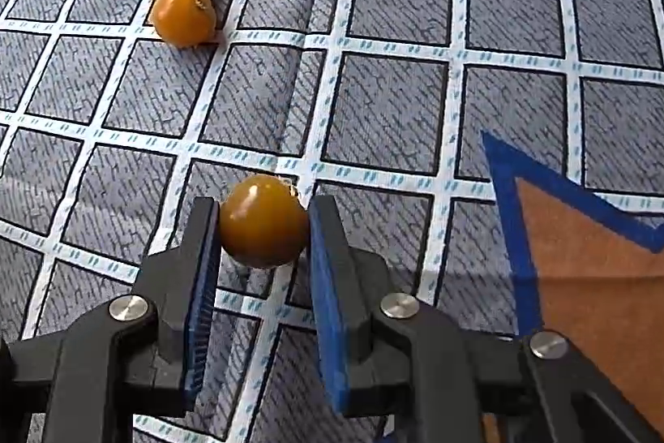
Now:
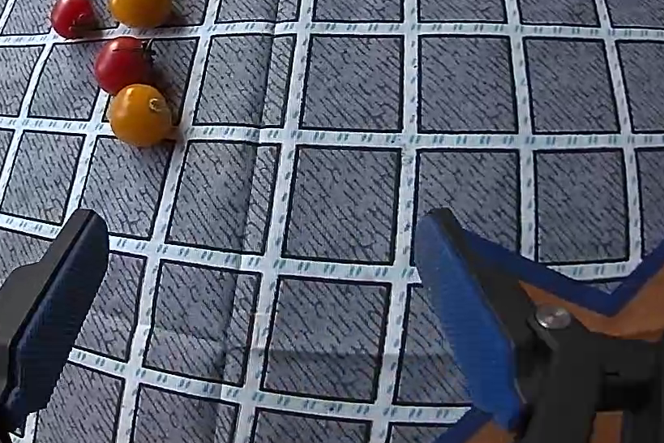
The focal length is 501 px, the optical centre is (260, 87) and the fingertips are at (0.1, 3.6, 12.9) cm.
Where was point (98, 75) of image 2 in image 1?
out of view
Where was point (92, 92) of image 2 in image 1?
out of view
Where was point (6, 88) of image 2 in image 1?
out of view
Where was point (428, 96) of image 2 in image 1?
[476, 15]
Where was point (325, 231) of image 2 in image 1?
[367, 137]
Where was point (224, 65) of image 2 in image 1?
out of view
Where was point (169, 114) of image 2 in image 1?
[213, 17]
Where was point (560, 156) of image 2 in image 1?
[606, 86]
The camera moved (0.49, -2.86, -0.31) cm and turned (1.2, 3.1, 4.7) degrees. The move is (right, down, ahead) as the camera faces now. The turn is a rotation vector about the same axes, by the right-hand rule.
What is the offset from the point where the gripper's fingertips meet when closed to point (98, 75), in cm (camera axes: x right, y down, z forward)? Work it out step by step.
Same point in image 1: out of view, so can't triangulate
Depth: about 17.7 cm
Right of the camera: about -5.9 cm
Down from the camera: about -0.5 cm
Offset = (right, down, depth) - fingertips = (-5.9, -0.5, 17.7) - (0.1, 3.6, 12.9) = (-6.0, -4.1, 4.8) cm
Between the fingers? no
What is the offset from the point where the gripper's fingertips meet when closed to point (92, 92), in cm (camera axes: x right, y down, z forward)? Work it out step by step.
Same point in image 1: out of view, so can't triangulate
Depth: about 19.4 cm
Right of the camera: about -6.8 cm
Down from the camera: about 0.2 cm
Offset = (right, down, depth) - fingertips = (-6.8, 0.2, 19.4) - (0.1, 3.6, 12.9) = (-6.9, -3.4, 6.5) cm
Between the fingers? no
